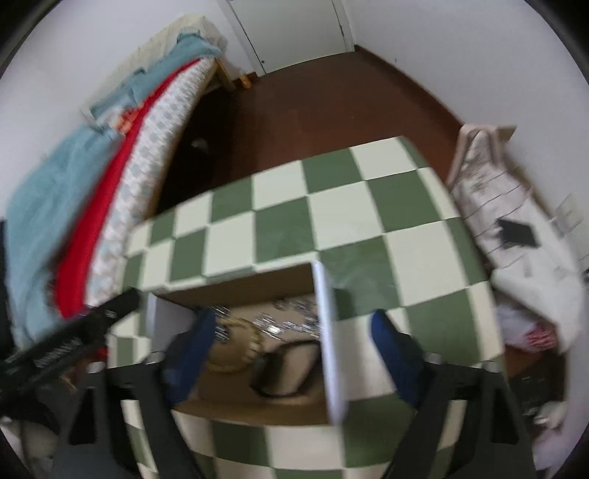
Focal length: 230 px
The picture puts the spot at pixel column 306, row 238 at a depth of 254 millimeters.
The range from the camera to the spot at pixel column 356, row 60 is 1288 millimeters.
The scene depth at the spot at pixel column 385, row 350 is 90 millimeters.
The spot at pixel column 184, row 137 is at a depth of 1441 millimeters.
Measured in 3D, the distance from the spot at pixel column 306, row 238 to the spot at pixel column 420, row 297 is 137 millimeters.
